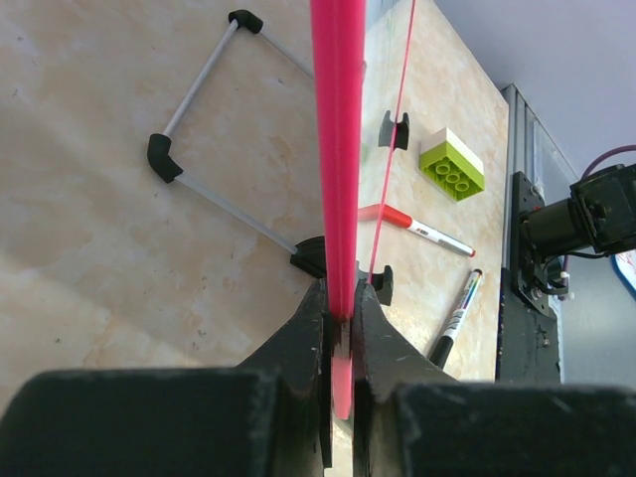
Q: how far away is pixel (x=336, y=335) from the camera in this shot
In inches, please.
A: I'd estimate 4.8 inches.
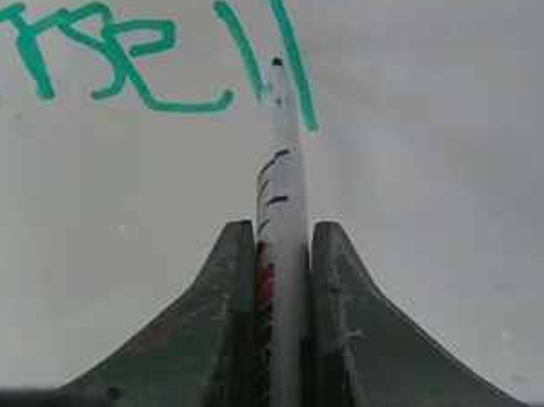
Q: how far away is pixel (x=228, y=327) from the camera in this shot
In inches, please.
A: I'd estimate 3.6 inches.
